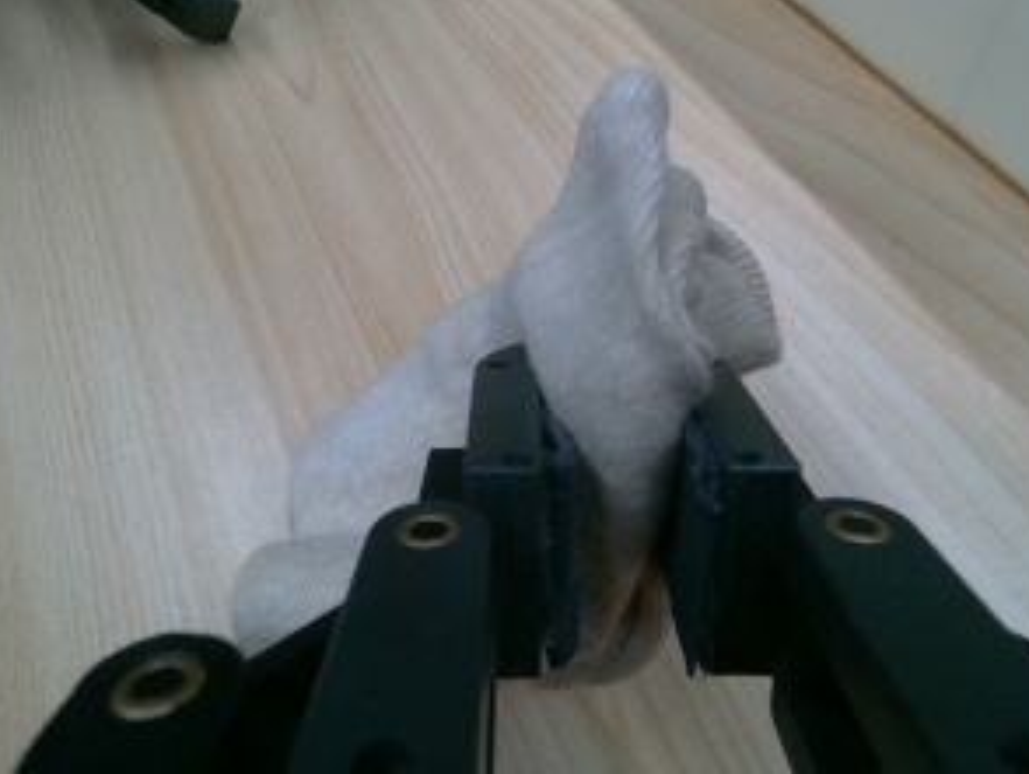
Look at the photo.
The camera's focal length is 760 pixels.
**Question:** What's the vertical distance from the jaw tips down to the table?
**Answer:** 2.1 in

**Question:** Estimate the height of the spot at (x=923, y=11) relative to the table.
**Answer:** 1.1 in

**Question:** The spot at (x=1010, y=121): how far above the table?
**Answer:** 0.7 in

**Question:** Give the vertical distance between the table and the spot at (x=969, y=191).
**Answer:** 0.0 in

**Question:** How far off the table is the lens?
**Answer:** 6.1 in

